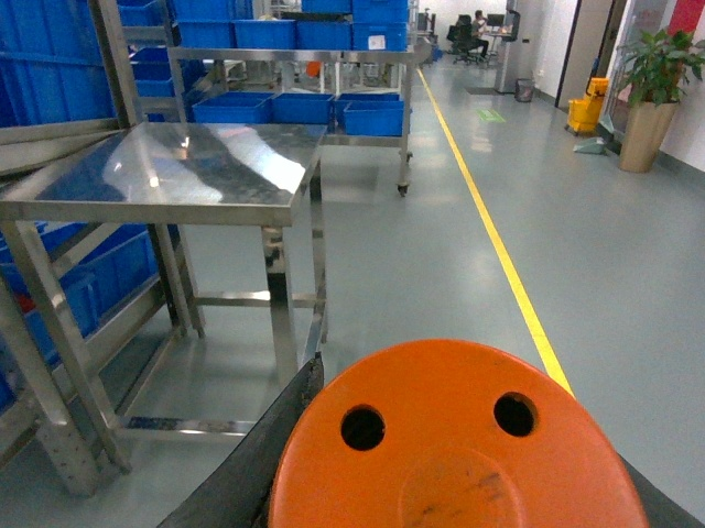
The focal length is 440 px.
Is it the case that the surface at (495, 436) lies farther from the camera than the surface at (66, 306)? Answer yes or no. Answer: No
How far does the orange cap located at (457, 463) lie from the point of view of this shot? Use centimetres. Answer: 6.8
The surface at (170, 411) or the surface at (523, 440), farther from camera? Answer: surface at (170, 411)
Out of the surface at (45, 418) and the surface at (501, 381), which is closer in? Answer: surface at (501, 381)
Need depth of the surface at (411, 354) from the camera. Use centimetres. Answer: 7.1
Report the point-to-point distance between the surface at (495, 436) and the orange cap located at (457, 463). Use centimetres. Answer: 0.7
